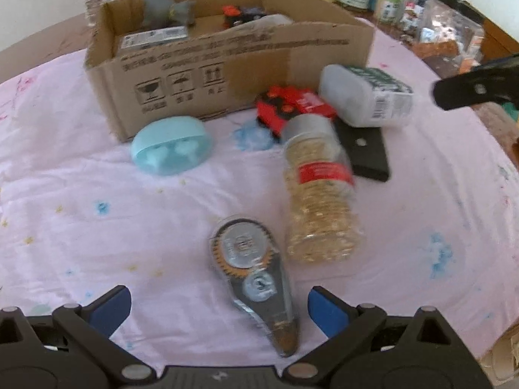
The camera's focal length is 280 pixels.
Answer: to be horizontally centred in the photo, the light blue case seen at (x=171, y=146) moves right.
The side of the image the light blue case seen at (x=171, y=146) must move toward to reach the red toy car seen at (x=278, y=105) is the right.
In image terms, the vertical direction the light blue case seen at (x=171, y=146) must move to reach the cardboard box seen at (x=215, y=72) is up.
